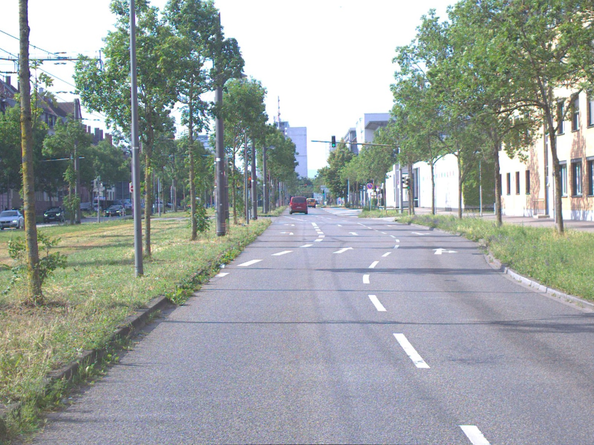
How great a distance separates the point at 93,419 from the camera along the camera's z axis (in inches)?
356

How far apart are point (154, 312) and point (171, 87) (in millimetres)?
13511

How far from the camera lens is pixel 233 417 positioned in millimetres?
9067

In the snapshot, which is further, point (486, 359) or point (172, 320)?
point (172, 320)

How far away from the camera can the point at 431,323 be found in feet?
53.3

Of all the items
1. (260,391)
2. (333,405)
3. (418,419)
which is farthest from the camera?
(260,391)

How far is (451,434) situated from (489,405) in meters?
1.33

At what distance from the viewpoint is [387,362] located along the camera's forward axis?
12.2 meters

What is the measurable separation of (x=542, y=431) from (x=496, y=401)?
1289mm

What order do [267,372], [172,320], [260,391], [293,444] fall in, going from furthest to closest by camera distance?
[172,320], [267,372], [260,391], [293,444]

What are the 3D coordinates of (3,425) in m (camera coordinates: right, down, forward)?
(-1.75, 1.20, 7.61)

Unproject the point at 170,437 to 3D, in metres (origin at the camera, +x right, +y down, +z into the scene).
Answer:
(-0.83, 1.40, 8.37)

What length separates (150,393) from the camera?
10.3 m

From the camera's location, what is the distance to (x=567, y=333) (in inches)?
597

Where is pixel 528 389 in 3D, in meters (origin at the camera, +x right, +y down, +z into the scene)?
(1.94, 1.39, 10.64)

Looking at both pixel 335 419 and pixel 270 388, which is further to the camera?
pixel 270 388

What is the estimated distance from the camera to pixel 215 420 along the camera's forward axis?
9.05m

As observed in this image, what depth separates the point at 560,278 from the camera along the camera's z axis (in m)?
22.3

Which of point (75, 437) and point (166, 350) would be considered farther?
point (166, 350)

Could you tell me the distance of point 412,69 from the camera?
5541cm

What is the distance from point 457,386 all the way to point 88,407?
3197mm

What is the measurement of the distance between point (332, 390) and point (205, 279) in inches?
499

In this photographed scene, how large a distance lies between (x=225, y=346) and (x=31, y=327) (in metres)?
2.12
